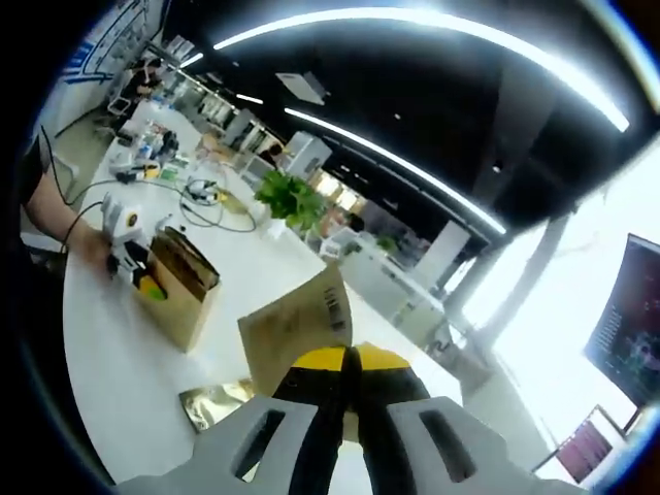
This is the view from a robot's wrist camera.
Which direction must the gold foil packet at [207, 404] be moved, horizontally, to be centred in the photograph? right
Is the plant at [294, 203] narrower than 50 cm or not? yes
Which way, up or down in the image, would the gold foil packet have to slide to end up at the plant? up
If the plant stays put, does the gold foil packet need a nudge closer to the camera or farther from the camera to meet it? farther
